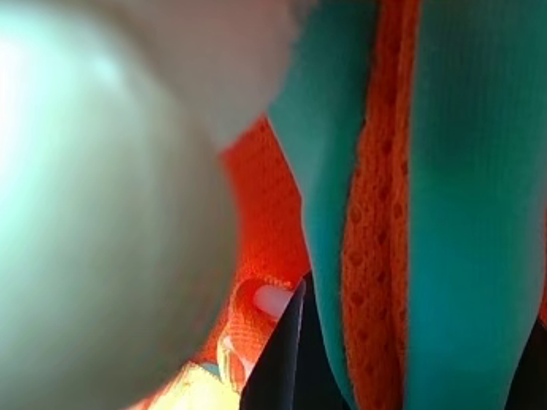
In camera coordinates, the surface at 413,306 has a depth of 2.8 in.
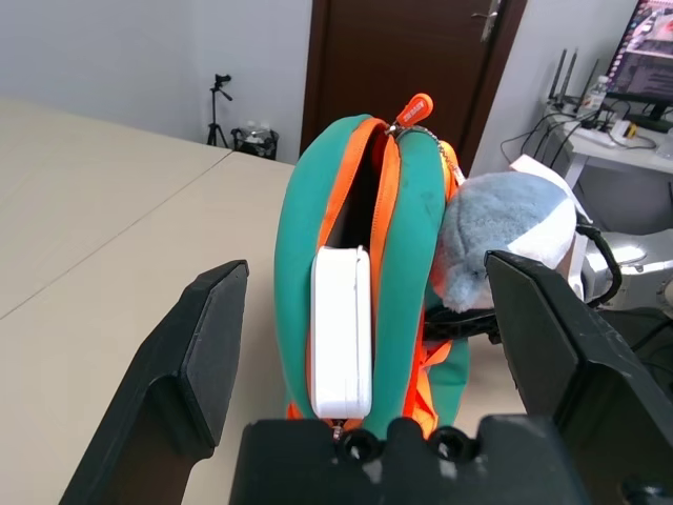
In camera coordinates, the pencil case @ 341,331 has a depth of 8.0 in.
